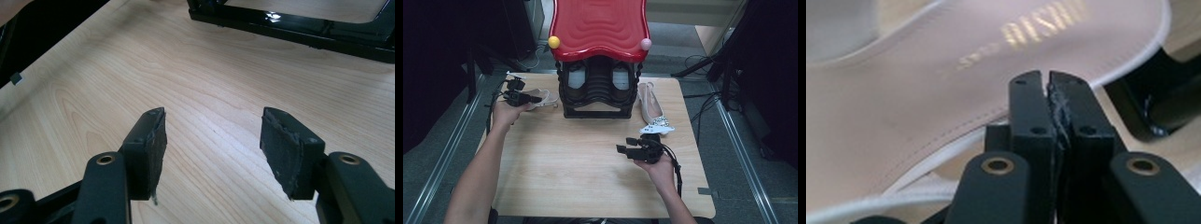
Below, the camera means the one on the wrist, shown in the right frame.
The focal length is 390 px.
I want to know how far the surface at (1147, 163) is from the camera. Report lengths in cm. 7.6
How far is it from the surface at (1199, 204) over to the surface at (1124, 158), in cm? 1.8
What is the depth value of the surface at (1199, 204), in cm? 6.3
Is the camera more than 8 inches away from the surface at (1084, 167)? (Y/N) N.
